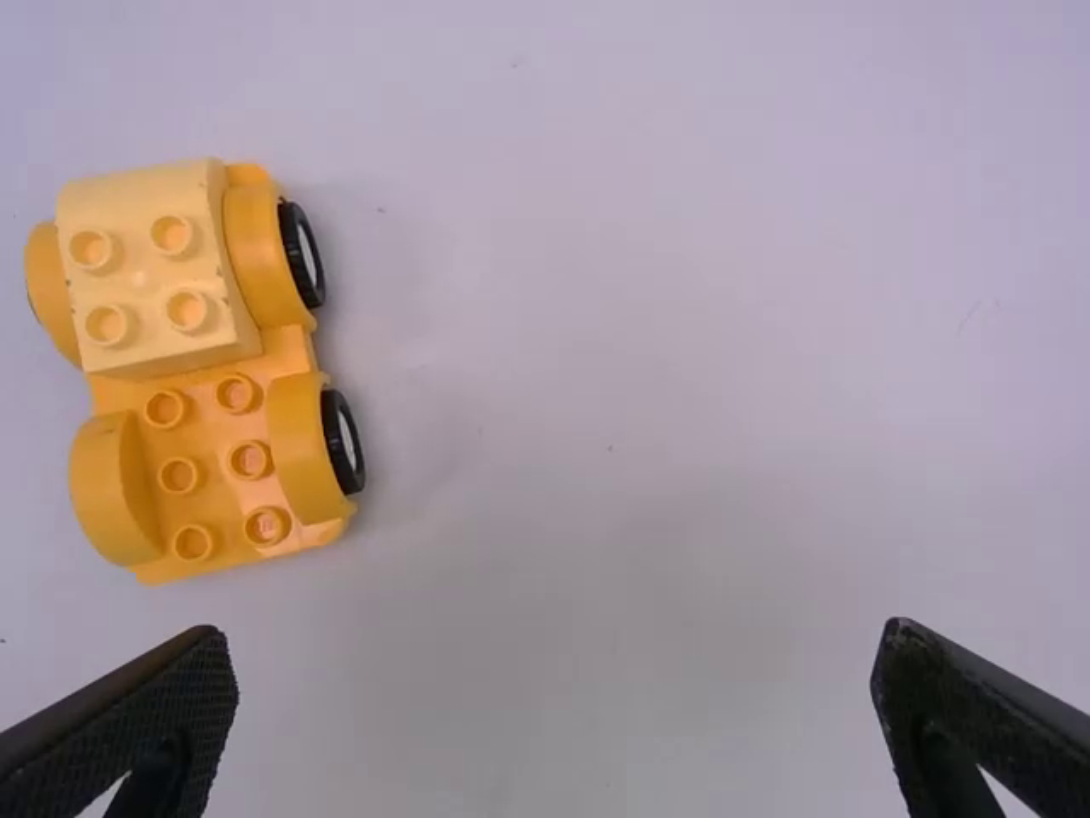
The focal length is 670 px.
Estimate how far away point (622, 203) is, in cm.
19.1
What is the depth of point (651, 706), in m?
0.184
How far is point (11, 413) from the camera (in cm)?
17.1
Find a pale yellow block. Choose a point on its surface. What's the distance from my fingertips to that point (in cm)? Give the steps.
Where the fingertips would meet: at (552, 661), depth ~ 9.5 cm
Pale yellow block: at (160, 311), depth ~ 13.8 cm
Forward = object depth - fingertip depth = 13.8 - 9.5 = 4.3 cm
Right of the fingertips ~ -8.1 cm
Down from the fingertips ~ -5.7 cm
Straight-line distance = sqrt(forward**2 + right**2 + down**2) = sqrt(4.3**2 + (-8.1)**2 + (-5.7)**2) = 10.8 cm
